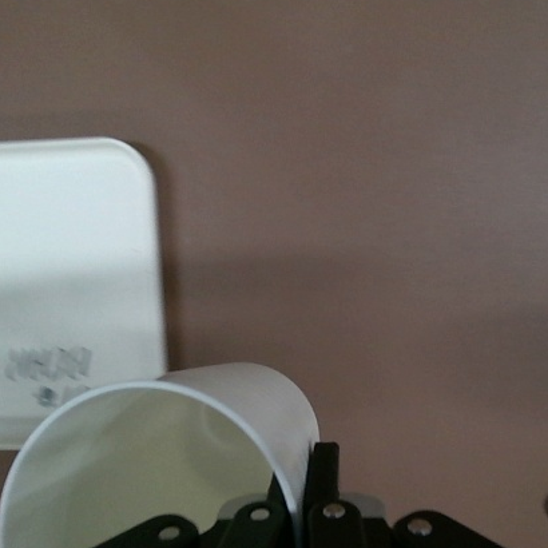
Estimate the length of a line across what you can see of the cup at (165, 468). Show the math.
Real size: about 7.9 cm
Edge pixels: (2, 493), (310, 447)
Size in pixels = sqrt((310 - 2)^2 + (493 - 447)^2) = 311 px
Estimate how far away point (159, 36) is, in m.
0.351
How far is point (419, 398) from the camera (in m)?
0.363
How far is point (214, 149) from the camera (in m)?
0.356
